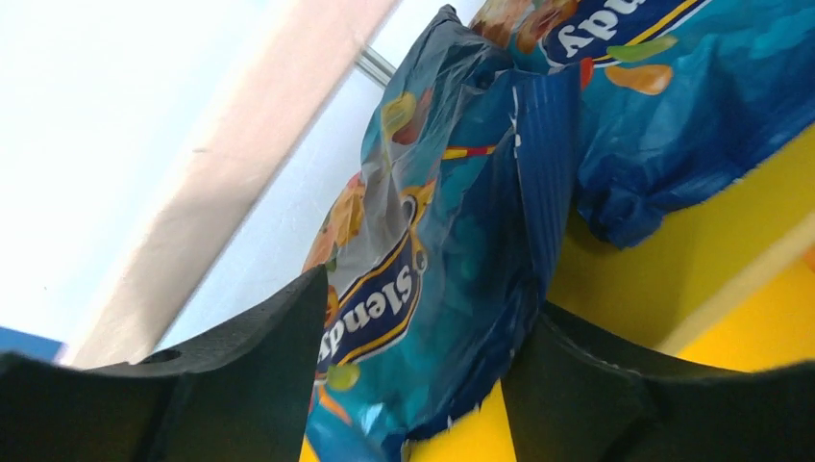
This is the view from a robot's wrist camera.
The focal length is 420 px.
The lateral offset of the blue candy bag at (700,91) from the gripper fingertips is 85 millimeters right.
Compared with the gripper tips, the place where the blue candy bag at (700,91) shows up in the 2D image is higher.
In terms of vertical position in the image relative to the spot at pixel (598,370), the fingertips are further up.
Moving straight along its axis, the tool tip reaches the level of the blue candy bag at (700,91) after 24 millimeters.
